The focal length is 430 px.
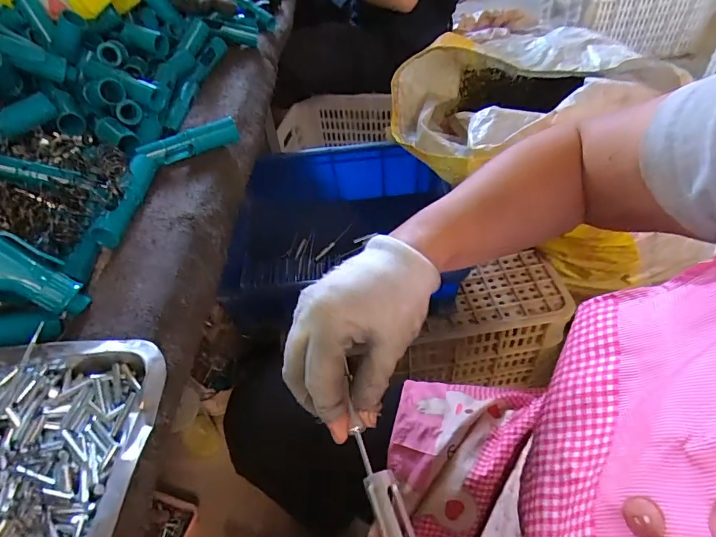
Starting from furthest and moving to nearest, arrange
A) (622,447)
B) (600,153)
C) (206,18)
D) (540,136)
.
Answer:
(206,18) → (540,136) → (600,153) → (622,447)

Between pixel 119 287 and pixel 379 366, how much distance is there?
0.263 metres

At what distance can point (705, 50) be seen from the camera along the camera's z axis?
2.015m

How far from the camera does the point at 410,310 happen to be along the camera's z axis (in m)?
0.258

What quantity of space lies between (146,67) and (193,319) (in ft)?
1.578

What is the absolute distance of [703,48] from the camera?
2.006m

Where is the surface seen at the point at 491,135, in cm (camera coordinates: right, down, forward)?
(16.8, -16.7, 54.2)

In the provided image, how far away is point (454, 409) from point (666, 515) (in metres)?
0.280

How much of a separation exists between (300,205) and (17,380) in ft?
2.053

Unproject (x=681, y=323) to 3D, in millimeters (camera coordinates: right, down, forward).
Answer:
(161, 27, 214)

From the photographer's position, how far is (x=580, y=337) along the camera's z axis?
262 mm

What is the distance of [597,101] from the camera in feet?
1.671

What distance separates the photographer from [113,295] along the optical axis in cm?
38.1

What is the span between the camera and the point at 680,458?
0.167m

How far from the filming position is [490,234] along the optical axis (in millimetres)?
306

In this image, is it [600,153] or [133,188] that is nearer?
[600,153]

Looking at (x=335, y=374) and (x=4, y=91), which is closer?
(x=335, y=374)

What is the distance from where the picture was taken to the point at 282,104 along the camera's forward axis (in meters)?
1.423

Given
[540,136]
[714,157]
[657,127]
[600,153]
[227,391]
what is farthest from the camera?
[227,391]

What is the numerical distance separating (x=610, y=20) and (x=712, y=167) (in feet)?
6.389

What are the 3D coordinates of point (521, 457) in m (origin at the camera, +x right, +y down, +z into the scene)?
(0.146, 0.169, 0.386)

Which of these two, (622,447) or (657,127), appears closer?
(622,447)

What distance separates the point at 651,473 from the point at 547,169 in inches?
8.74
